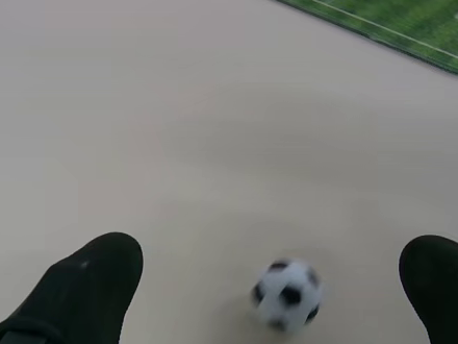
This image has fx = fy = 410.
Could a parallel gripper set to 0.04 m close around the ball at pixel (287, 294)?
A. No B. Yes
B.
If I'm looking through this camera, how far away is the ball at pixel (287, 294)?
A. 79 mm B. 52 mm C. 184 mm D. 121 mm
D.
